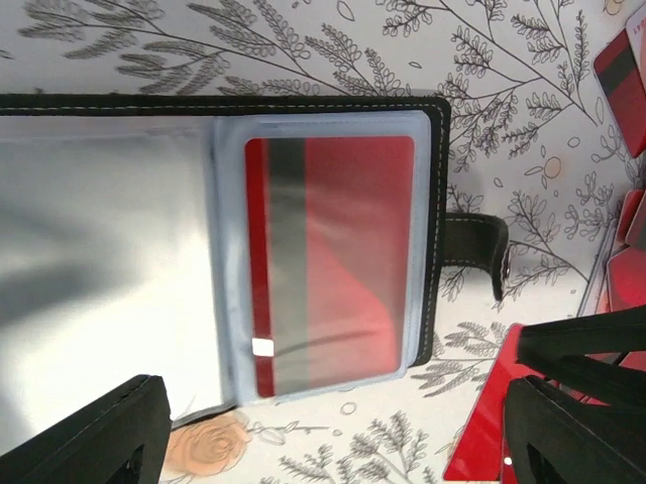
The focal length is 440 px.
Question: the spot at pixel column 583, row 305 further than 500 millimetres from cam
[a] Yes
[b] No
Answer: b

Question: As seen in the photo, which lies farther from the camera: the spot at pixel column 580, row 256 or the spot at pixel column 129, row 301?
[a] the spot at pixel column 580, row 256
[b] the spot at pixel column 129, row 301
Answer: a

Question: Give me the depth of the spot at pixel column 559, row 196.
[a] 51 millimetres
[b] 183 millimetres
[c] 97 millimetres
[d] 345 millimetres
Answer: b

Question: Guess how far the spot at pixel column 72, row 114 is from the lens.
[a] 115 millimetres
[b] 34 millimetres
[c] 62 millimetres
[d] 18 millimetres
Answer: a

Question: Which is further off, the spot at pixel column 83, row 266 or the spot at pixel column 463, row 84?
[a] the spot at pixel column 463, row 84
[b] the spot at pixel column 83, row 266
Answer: a

